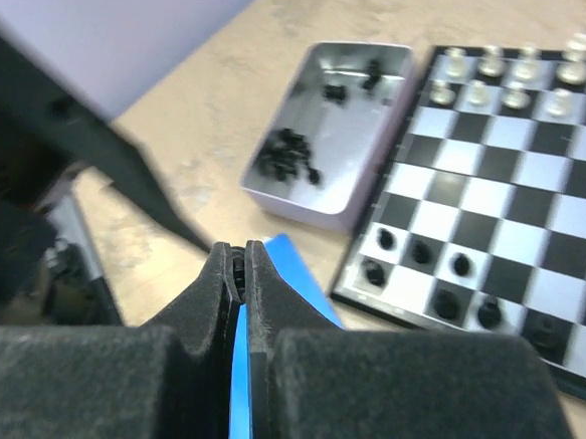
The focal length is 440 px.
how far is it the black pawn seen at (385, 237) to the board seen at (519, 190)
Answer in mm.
Best guess: 111mm.

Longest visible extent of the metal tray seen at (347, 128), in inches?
Somewhere around 7.9in.

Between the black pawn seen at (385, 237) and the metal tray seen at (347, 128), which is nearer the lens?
Closer: the black pawn

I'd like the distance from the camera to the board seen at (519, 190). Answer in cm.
It's roughly 34.8cm from the lens.

